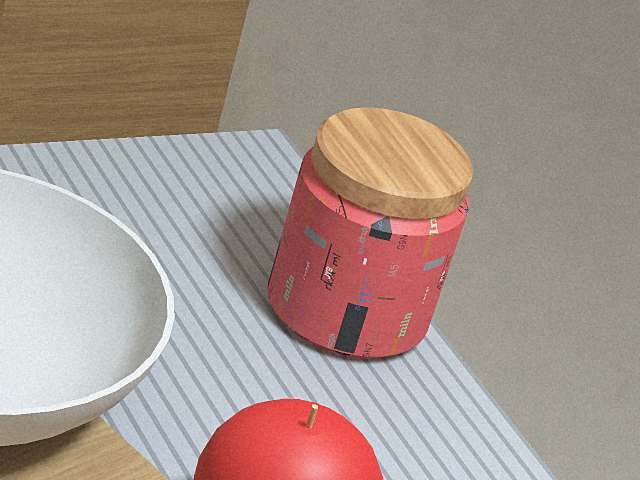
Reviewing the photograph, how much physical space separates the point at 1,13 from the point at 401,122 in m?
1.324

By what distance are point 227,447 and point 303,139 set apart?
1.786 m

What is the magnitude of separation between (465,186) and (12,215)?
20.7cm

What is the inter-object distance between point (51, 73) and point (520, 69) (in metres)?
0.841

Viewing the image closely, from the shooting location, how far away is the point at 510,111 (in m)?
2.738

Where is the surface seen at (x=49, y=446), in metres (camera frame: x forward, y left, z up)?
(0.832, 0.113, -0.087)

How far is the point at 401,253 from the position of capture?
89.7 centimetres

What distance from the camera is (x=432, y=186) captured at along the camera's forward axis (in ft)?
2.926

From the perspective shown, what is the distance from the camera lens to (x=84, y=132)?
7.649 feet

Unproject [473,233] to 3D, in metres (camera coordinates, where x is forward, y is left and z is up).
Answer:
(2.453, -0.190, 0.008)

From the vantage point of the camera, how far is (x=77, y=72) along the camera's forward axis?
2274mm

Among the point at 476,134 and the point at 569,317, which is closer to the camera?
the point at 569,317

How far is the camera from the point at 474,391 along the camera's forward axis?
93.7cm

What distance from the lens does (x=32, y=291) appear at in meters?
0.897

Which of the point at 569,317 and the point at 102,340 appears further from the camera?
the point at 569,317

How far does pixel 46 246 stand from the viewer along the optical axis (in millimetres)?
903

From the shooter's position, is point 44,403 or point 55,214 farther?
point 55,214
